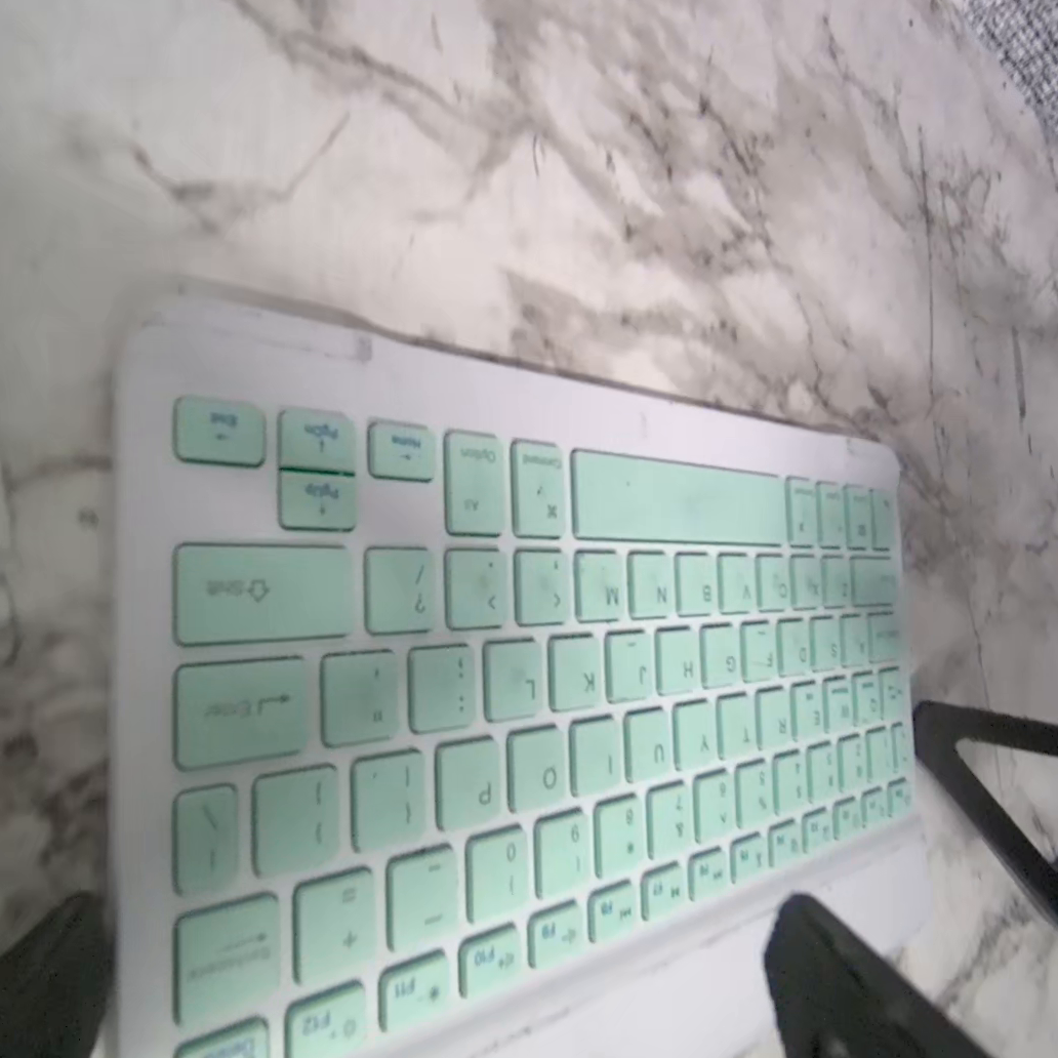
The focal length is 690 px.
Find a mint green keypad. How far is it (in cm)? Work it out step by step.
Position in the image: (541, 602)
Edges: (541, 550), (541, 624)
Size in pixels = 624 - 550 = 74 px
Real size ~ 1.5 cm
Depth = focal length * real size / size in pixels = 690 * 1.5 / 74 = 14.0 cm
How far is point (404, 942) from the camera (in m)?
0.120
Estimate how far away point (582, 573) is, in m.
0.150
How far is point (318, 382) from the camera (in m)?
0.119
